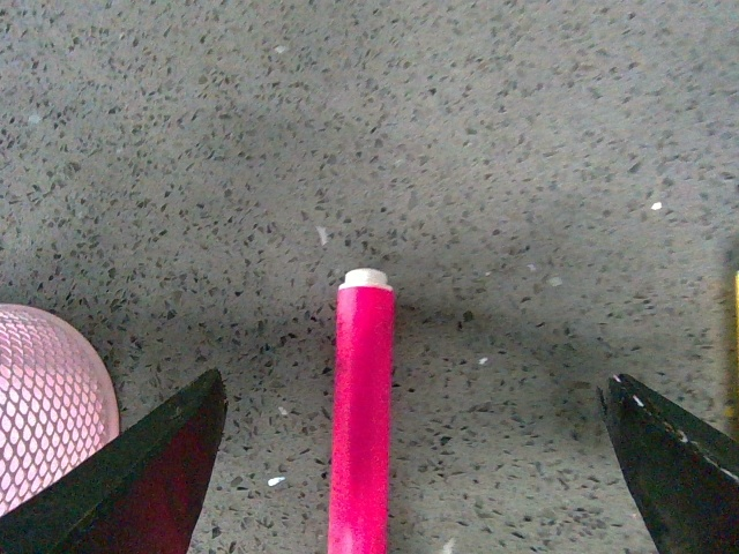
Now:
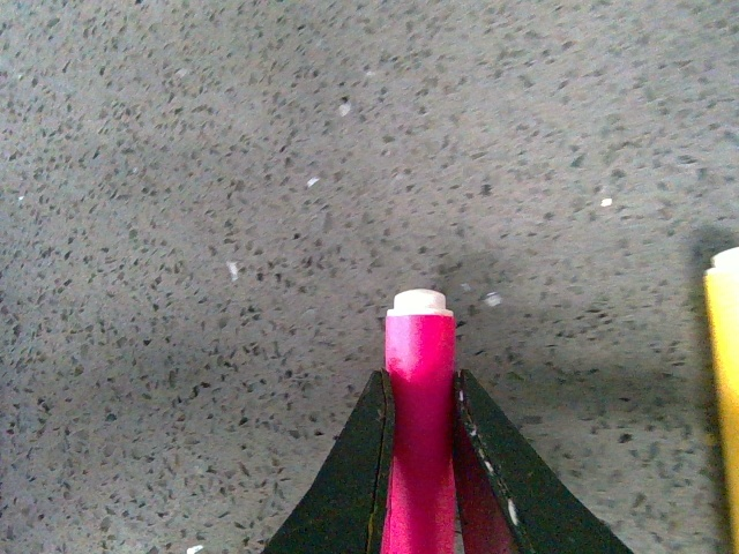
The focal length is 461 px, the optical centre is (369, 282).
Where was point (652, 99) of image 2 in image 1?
[702, 121]
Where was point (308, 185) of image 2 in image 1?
[396, 165]
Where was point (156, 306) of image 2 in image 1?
[248, 261]
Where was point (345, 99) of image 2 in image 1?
[433, 91]
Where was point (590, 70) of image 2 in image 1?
[650, 90]
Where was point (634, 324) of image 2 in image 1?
[673, 311]
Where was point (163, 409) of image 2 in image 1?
[251, 354]
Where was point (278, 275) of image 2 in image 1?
[365, 243]
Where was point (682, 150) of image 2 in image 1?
[723, 167]
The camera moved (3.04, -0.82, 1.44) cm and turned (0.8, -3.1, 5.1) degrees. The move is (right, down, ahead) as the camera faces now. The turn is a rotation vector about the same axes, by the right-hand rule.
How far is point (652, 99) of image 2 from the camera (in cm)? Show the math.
Match in image 1: (702, 121)
Lens distortion: small
Without the rotation = (702, 121) rotated by (-0.8, 3.1, -5.1) degrees = (723, 91)
Shift in x = 723 - 652 = 71 px
Pixels from centre = 723 - 369 = 354 px
Depth = (focal length * move right - pixels from centre * move ahead) / shift = (461 * 3.04 - 354 * 1.44) / 71 = (1401.44 - 509.76) / 71 = 891.68 / 71 = 12.6 cm
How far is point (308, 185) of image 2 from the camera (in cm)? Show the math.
Match in image 1: (396, 165)
Lens distortion: small
Without the rotation = (396, 165) rotated by (-0.8, 3.1, -5.1) degrees = (411, 168)
Shift in x = 411 - 308 = 103 px
Pixels from centre = 411 - 369 = 42 px
Depth = (focal length * move right - pixels from centre * move ahead) / shift = (461 * 3.04 - 42 * 1.44) / 103 = (1401.44 - 60.48) / 103 = 1340.96 / 103 = 13.0 cm
